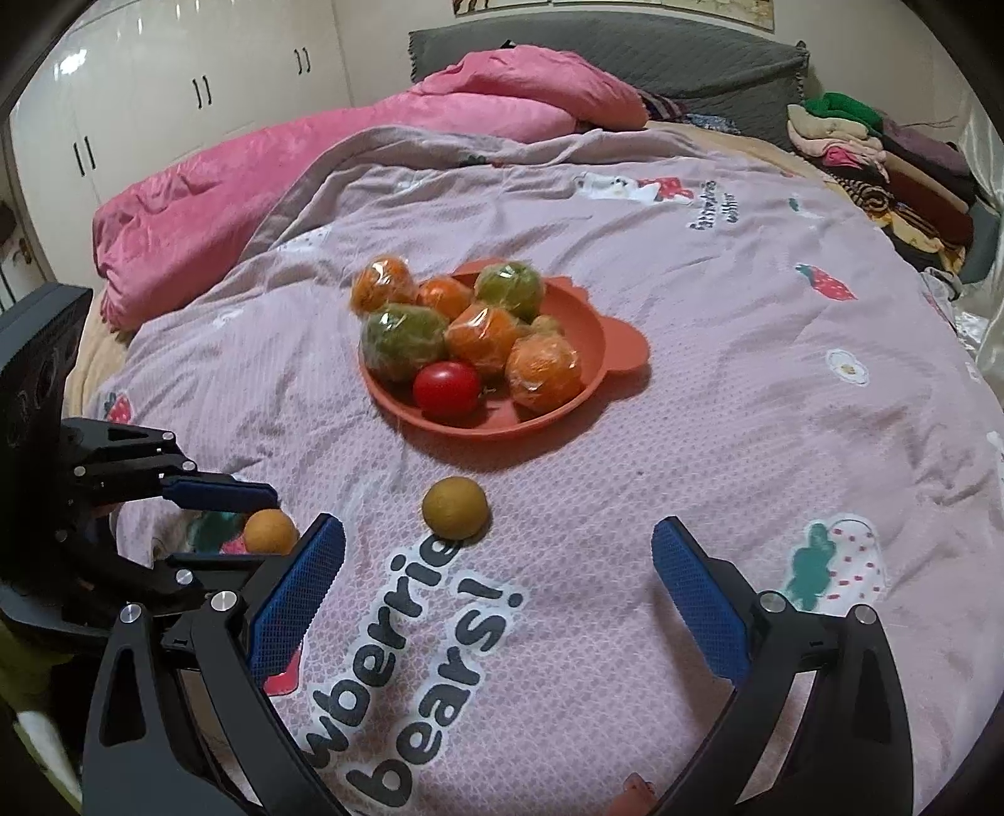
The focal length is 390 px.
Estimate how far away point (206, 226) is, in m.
0.33
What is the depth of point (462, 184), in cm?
40.8
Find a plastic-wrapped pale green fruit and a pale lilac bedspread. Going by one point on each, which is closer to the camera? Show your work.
Plastic-wrapped pale green fruit: pixel (510, 284), depth ≈ 21.0 cm
Pale lilac bedspread: pixel (810, 403), depth ≈ 15.9 cm
Compare the depths: 15.9 < 21.0
Closer to the camera: pale lilac bedspread
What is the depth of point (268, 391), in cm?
21.1
